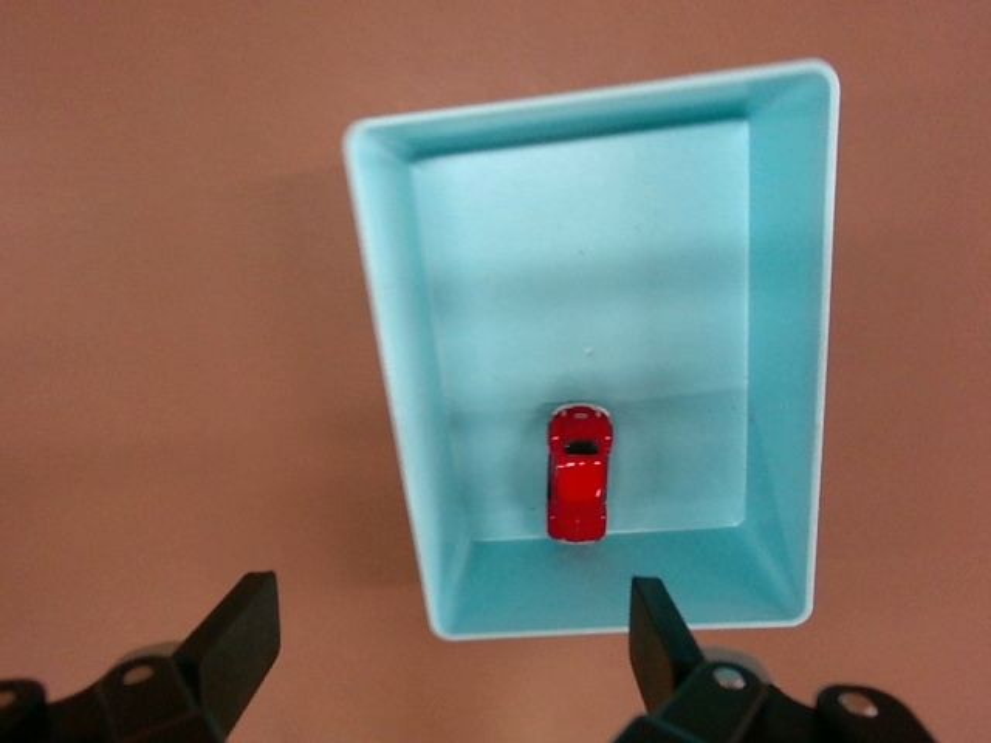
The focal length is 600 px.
**Looking at the wrist camera feed, what's the up/down separation between the blue box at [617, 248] and the gripper's pointing line?
1) up: 116 mm 2) down: 116 mm**
1

**Which way to the blue box from the tool tip, left or right?
1) right 2) left**
1

**Measured only along the gripper's pointing direction, how far away from the fingertips is the blue box?
1) 556 mm 2) 120 mm 3) 258 mm 4) 56 mm**
3

